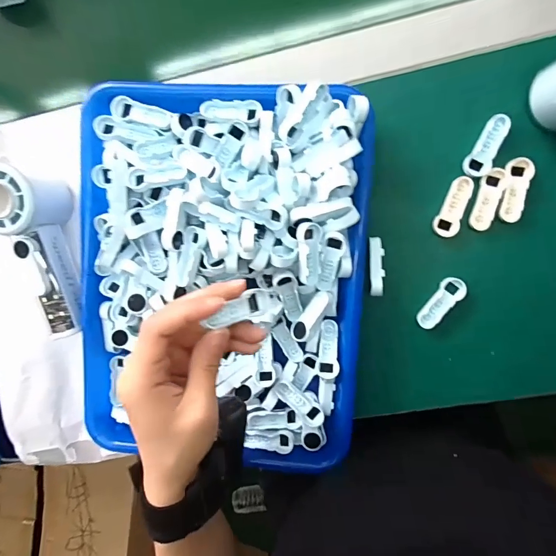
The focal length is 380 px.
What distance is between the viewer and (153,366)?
0.21 meters

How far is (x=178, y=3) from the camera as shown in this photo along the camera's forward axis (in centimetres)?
70.3

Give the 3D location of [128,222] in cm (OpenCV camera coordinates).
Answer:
(-11.9, -4.4, 29.8)

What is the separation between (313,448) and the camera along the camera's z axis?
1.115ft

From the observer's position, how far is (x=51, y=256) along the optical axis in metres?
0.33

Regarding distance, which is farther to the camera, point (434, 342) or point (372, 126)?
point (434, 342)

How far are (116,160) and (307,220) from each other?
0.17 meters

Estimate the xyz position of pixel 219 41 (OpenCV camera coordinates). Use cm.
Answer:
(-11.5, -46.8, 74.4)

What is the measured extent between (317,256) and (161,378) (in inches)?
5.92

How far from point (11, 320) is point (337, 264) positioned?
0.32m

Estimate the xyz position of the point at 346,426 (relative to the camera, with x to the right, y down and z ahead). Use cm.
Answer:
(6.0, 13.0, 33.0)

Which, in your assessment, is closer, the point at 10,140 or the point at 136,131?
the point at 136,131

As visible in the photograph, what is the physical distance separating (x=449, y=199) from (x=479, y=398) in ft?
0.58

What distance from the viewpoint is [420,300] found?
33.3cm

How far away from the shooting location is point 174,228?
0.30 metres

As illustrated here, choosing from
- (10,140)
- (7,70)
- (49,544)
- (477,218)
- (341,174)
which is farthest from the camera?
(7,70)

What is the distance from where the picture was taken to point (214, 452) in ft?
0.89

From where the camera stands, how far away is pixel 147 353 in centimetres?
21.1

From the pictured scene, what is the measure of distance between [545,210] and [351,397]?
0.22m

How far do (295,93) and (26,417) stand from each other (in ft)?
1.28

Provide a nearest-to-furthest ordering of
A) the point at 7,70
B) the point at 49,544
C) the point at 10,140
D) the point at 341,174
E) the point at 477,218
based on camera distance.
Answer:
the point at 341,174 < the point at 477,218 < the point at 10,140 < the point at 49,544 < the point at 7,70

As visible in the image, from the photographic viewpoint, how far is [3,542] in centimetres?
68.5

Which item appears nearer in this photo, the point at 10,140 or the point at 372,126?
the point at 372,126
